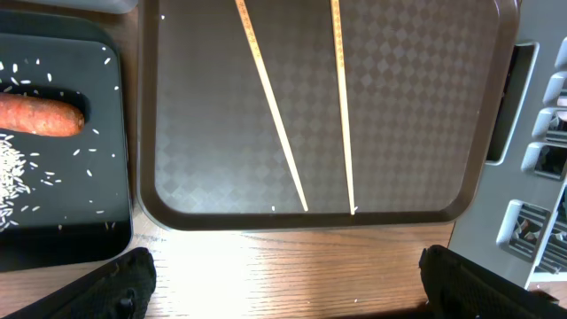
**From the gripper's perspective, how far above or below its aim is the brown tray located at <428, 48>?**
1.7 in up

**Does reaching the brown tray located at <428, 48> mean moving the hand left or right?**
right

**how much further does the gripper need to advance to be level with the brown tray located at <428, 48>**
11.1 in

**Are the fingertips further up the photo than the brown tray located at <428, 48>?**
no

